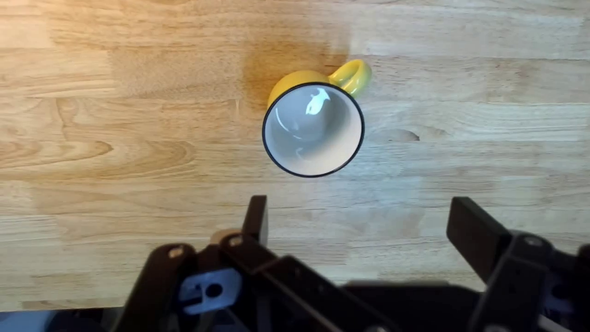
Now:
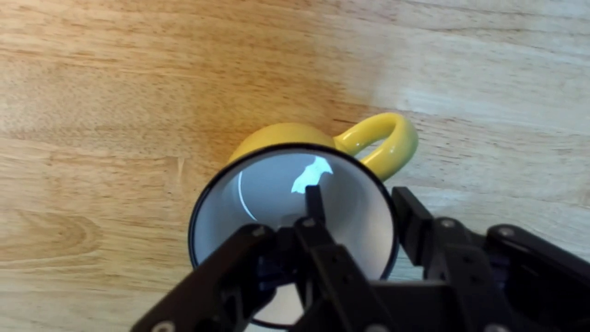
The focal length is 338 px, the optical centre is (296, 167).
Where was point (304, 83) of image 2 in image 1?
[305, 45]
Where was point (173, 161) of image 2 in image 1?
[233, 101]
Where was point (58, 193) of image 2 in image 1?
[168, 128]
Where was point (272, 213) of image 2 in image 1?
[297, 126]
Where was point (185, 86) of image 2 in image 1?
[235, 56]
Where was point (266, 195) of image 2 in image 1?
[290, 115]
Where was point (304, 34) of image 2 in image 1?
[302, 16]
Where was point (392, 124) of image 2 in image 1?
[357, 65]
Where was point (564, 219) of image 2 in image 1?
[475, 112]
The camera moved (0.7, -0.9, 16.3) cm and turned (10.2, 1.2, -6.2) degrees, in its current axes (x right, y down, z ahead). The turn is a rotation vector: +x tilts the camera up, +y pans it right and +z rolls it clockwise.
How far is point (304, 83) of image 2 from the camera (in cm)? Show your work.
Same point in image 1: (305, 45)
Lens distortion: small
With the camera's turn undone = (305, 45) rotated by (-10.2, -1.2, 6.2) degrees = (307, 111)
Disparity in y = 111 - 83 = 28 px
Pixels from centre = 111 - 167 = -56 px
Depth = (focal length * move down - pixels from centre * move ahead) / disparity = (338 * (-0.9) - (-56) * 16.3) / 28 = (-304.2 - (-912.8)) / 28 = 608.6 / 28 = 21.7 cm
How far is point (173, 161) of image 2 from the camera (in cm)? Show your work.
Same point in image 1: (233, 101)
Lens distortion: small
With the camera's turn undone = (233, 101) rotated by (-10.2, -1.2, 6.2) degrees = (231, 155)
Disparity in x = 231 - 173 = 58 px
Pixels from centre = 231 - 296 = -65 px
Depth = (focal length * move right - pixels from centre * move ahead) / disparity = (338 * 0.7 - (-65) * 16.3) / 58 = (236.6 - (-1059.5)) / 58 = 1296.1 / 58 = 22.3 cm
